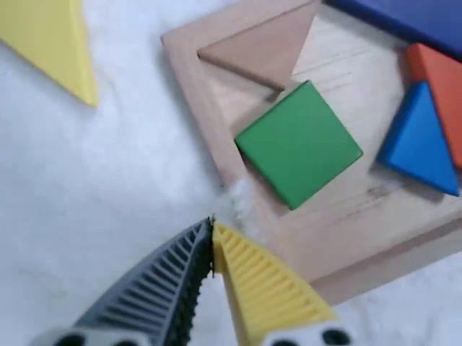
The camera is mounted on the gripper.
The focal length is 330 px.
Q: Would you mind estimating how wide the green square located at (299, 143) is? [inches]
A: about 1.4in
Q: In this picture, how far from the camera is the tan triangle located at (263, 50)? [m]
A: about 0.122m
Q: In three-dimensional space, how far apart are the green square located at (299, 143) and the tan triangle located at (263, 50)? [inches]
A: about 1.5in
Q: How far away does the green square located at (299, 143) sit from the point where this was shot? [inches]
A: about 4.8in
